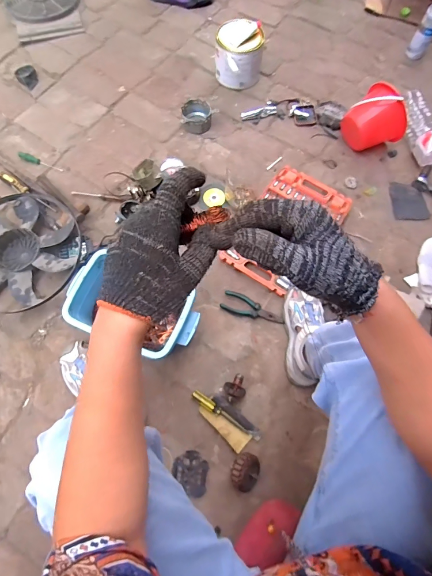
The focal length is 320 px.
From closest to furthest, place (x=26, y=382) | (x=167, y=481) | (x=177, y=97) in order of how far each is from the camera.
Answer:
(x=167, y=481) < (x=26, y=382) < (x=177, y=97)

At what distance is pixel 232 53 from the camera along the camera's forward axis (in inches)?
41.04

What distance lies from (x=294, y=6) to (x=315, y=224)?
4.989 ft

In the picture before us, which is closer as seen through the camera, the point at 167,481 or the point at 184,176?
the point at 184,176

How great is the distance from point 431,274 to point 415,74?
0.83m

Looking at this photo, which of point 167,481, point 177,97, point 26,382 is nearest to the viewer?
point 167,481

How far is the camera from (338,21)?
49.97 inches

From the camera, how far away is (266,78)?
1.17 metres

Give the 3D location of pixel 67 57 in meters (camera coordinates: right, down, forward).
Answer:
(-0.556, -0.865, 1.216)

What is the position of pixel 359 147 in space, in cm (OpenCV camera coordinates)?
(45.7, -44.8, 103.1)

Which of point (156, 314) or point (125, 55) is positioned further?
point (125, 55)

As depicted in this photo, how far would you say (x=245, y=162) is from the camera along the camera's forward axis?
102.9cm

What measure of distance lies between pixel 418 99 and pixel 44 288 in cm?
129.8

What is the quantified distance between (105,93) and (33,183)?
1.405 ft

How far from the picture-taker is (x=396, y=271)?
946mm

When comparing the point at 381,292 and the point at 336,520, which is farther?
the point at 336,520

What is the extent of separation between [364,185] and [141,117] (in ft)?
2.56

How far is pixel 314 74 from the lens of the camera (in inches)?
47.83

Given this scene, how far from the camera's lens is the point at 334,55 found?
4.016 ft

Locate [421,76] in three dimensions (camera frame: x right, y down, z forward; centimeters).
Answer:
(76.6, -79.0, 121.0)

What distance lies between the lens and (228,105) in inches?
44.81

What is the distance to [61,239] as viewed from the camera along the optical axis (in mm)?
917

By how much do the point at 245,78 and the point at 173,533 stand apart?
1.23m
